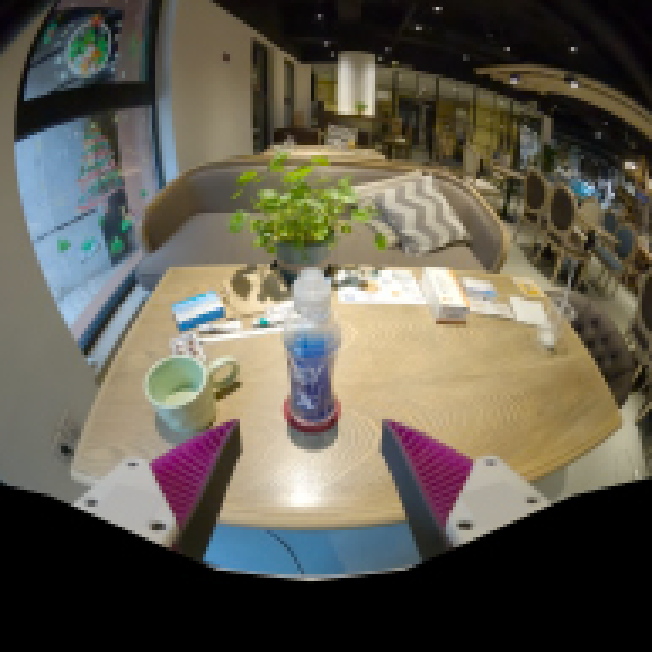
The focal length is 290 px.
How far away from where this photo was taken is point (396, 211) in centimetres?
135.2

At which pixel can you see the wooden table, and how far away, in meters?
[440,393], 0.485 meters

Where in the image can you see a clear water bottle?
(312, 356)

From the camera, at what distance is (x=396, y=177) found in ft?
4.708

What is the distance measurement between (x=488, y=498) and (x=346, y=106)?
559.4 centimetres

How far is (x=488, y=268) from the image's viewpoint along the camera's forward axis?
129.6 centimetres

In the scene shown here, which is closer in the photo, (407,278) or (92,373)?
(407,278)

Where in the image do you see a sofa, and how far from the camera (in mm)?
(238,201), 1487 mm

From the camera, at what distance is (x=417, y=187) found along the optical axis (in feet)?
4.526

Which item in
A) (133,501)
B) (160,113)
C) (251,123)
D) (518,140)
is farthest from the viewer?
(518,140)

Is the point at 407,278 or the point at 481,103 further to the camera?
the point at 481,103

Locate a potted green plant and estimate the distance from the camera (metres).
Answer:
(305, 214), 0.568 metres

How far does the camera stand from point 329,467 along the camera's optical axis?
38.0 centimetres

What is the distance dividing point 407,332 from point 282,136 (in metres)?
3.959

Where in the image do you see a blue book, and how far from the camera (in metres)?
(201, 309), 0.584 metres

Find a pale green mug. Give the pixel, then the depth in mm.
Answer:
[177,393], 443 mm

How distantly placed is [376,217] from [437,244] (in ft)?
1.116

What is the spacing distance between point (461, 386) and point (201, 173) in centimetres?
165.2

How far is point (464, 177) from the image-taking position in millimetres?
3451

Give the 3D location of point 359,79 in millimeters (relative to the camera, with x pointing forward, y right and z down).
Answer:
(3739, 655, -4260)

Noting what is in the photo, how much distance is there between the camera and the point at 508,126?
4381 mm

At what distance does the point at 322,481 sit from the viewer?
364 millimetres

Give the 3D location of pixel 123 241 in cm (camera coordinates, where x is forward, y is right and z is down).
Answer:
(128.6, -110.7, -45.3)
